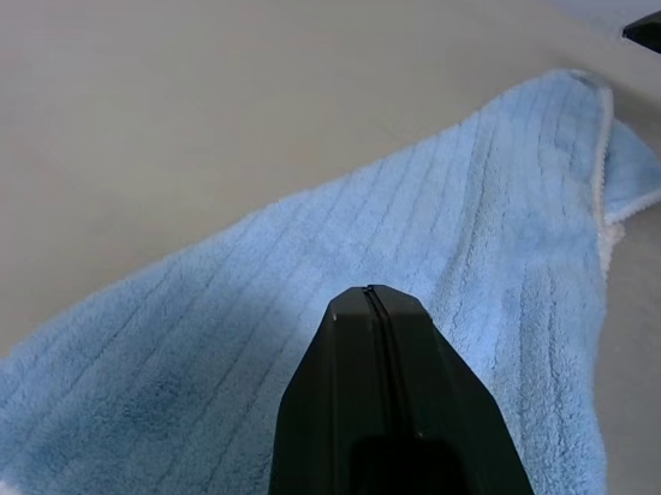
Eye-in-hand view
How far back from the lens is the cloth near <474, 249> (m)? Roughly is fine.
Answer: I'd estimate 0.20 m.
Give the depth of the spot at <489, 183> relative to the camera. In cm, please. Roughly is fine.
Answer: About 23 cm.
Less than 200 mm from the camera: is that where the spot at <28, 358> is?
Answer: yes
